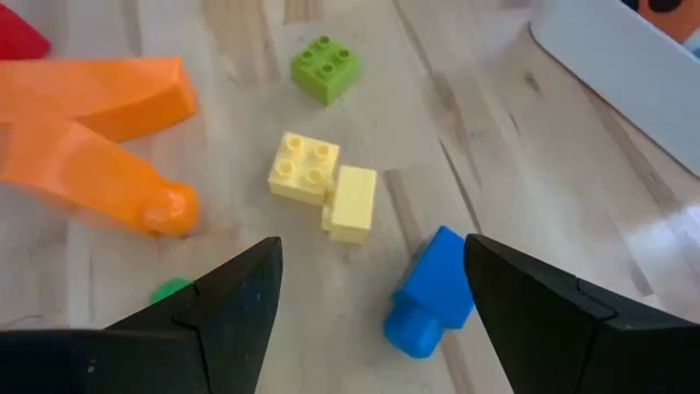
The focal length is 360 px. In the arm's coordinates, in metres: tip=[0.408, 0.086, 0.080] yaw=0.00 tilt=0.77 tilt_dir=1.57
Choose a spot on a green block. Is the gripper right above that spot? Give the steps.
Green block: pixel (326, 66)
Where the gripper would land: (367, 295)
Error right in the image ~ -0.025 m
Error up in the image ~ 0.133 m
Image right, in the arm's axes = (cos(yaw), sin(yaw)) = (cos(0.00), sin(0.00)) = (1.000, 0.000)
Image up, in the arm's axes = (-sin(yaw), cos(yaw)) = (0.000, 1.000)
Move = error right * image right + error up * image up = -0.025 * (1.000, 0.000) + 0.133 * (0.000, 1.000) = (-0.025, 0.133) m
Goal = tip + move = (0.408, 0.086) + (-0.025, 0.133) = (0.383, 0.219) m
Distance to move = sqrt((-0.025)**2 + 0.133**2) = 0.135 m
Lined up (within 0.02 m)? 0.135 >= 0.02, so no
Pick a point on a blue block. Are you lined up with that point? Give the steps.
Blue block: pixel (431, 290)
Where the gripper would land: (367, 295)
Error right in the image ~ 0.027 m
Error up in the image ~ -0.001 m
Image right, in the arm's axes = (cos(yaw), sin(yaw)) = (cos(0.00), sin(0.00)) = (1.000, 0.000)
Image up, in the arm's axes = (-sin(yaw), cos(yaw)) = (0.000, 1.000)
Move = error right * image right + error up * image up = 0.027 * (1.000, 0.000) + (-0.001) * (0.000, 1.000) = (0.027, -0.001) m
Goal = tip + move = (0.408, 0.086) + (0.027, -0.001) = (0.435, 0.085) m
Distance to move = sqrt(0.027**2 + (-0.001)**2) = 0.027 m
Lined up (within 0.02 m)? 0.027 >= 0.02, so no
